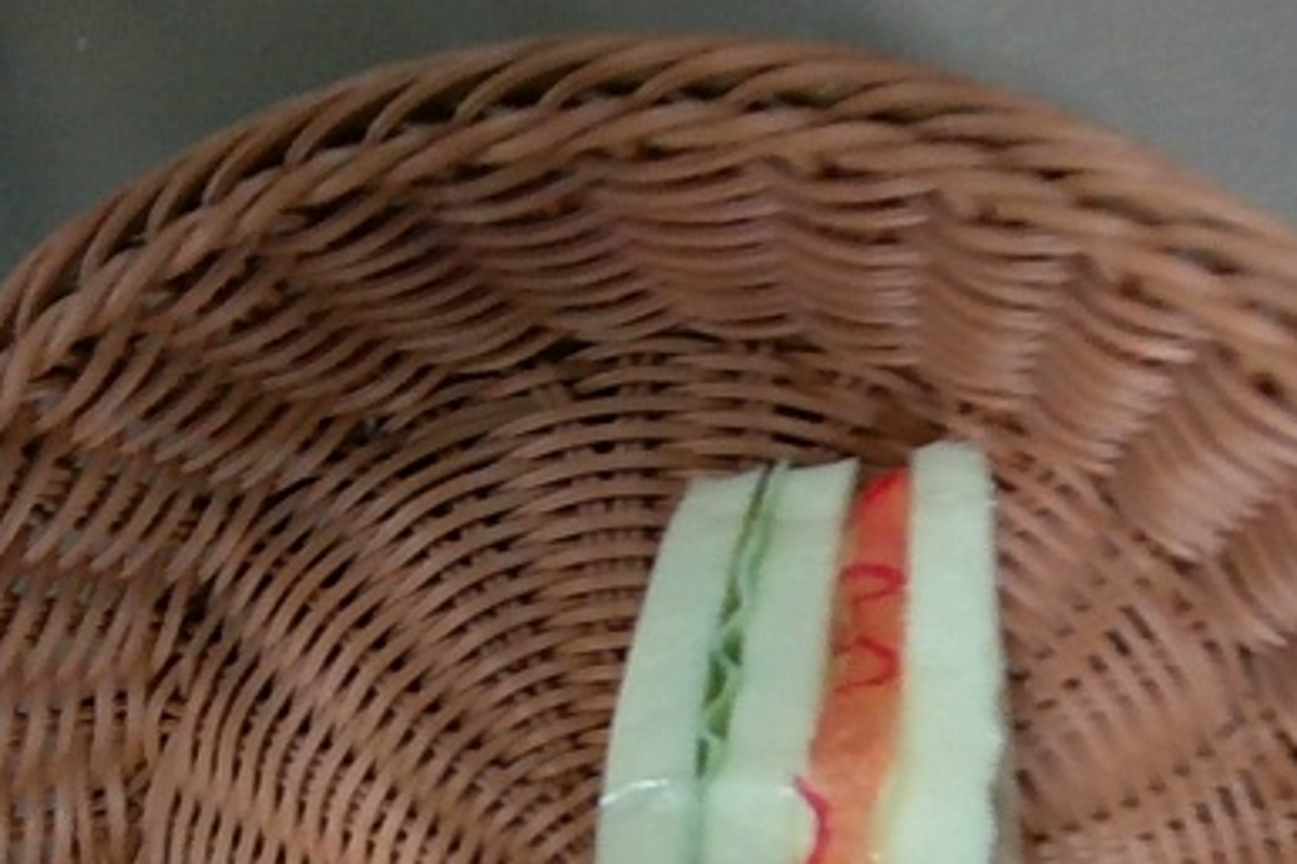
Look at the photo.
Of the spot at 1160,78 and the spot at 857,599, the spot at 1160,78 is lower.
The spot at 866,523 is 0.039 m above the work surface.
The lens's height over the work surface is 0.229 m.
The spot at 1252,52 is 0.000 m above the work surface.
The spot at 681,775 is 0.066 m above the work surface.
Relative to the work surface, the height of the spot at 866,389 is 0.016 m.
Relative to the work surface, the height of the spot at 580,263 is 0.033 m.
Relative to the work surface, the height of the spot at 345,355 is 0.031 m.
